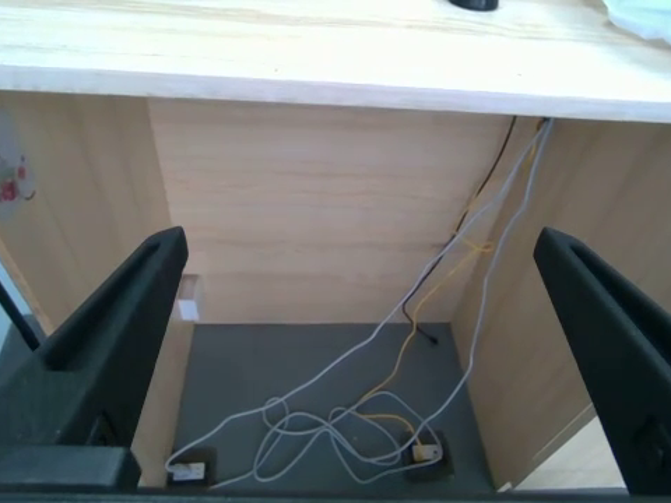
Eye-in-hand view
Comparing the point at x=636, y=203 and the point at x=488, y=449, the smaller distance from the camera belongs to the point at x=636, y=203.
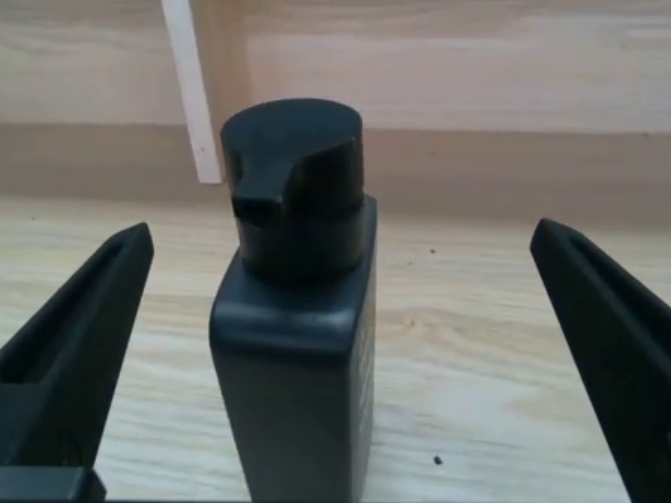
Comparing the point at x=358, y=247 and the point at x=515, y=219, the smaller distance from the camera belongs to the point at x=358, y=247.
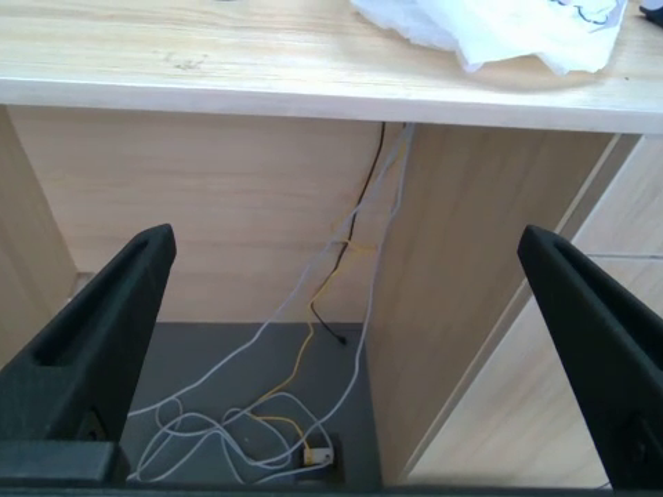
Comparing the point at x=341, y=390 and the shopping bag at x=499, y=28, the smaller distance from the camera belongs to the shopping bag at x=499, y=28.
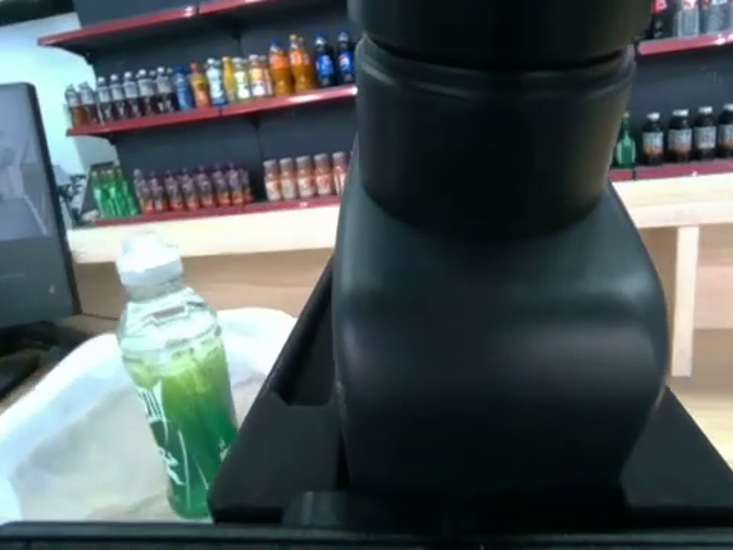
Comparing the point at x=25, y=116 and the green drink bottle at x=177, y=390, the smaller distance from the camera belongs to the green drink bottle at x=177, y=390.
